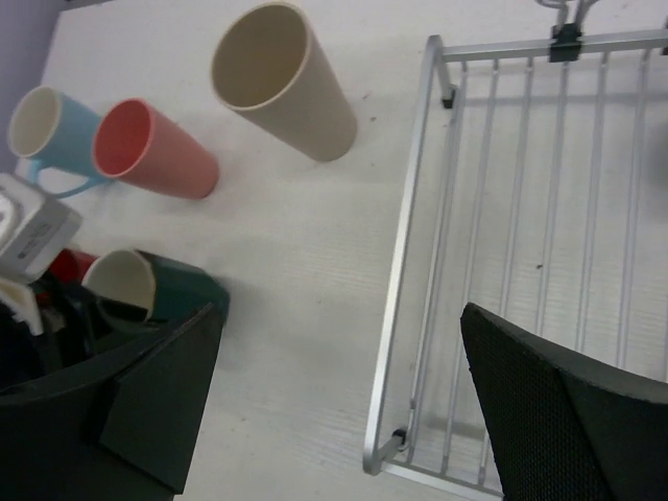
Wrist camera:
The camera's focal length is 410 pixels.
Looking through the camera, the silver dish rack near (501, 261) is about 32.6 cm away.
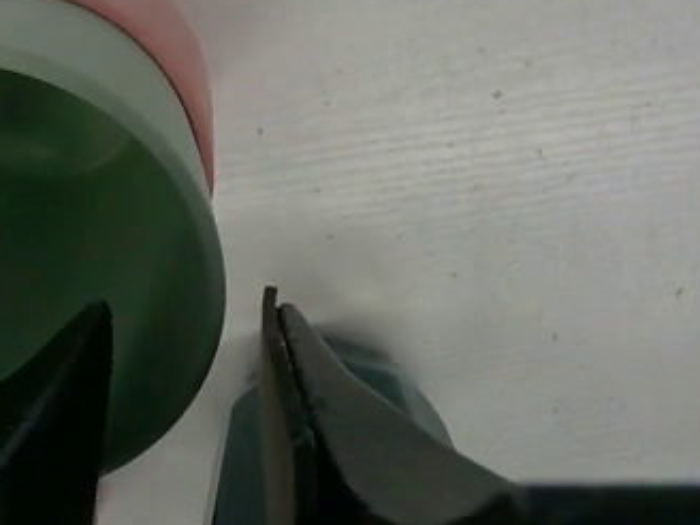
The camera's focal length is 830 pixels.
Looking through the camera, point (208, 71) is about 25.7 cm away.
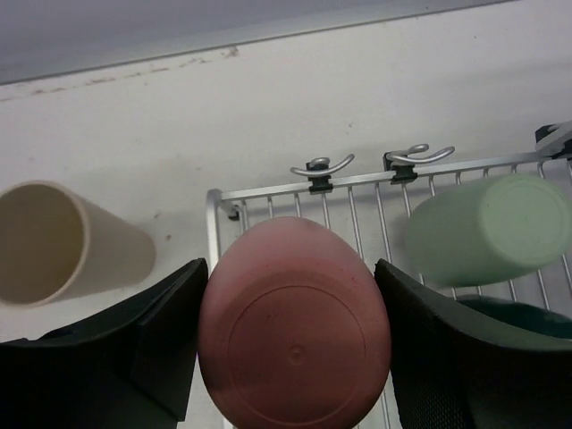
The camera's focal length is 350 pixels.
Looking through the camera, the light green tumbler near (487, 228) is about 19.1 cm away.
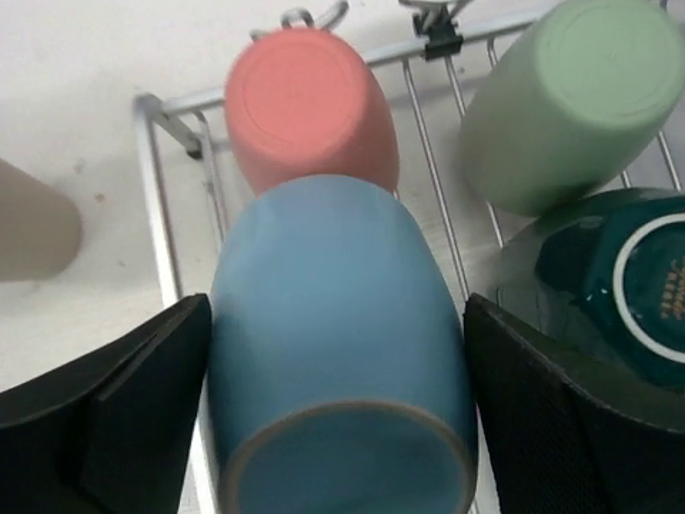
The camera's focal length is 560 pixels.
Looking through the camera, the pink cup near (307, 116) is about 19.7 cm away.
